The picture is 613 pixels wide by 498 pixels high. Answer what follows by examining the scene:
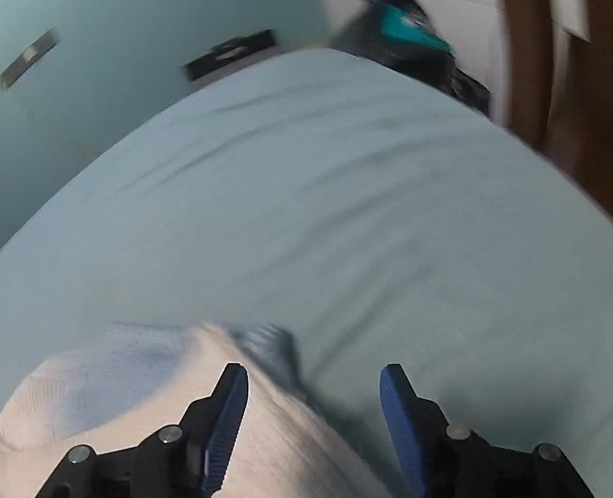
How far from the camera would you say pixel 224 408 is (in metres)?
0.090

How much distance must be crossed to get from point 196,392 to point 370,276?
0.140 m

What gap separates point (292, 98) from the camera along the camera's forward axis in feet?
1.416

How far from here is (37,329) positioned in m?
0.304

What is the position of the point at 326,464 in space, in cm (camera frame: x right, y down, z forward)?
(1.0, 11.8, 15.0)

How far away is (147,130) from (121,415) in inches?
19.99

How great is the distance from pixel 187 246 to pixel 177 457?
0.249 m

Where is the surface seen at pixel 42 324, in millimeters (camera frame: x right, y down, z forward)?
(-340, 83, 306)

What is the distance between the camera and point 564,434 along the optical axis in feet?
0.395

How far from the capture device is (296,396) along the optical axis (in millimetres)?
180

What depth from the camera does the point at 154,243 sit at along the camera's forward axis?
318mm

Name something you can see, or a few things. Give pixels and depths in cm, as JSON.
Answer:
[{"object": "pale blue bedsheet", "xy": [365, 207], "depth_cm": 26.6}]

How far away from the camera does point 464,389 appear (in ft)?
0.518

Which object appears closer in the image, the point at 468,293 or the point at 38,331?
the point at 468,293

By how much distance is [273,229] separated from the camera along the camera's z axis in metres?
0.276

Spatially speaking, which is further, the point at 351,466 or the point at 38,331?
the point at 38,331

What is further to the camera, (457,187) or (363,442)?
(457,187)

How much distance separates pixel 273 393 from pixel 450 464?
0.133 metres
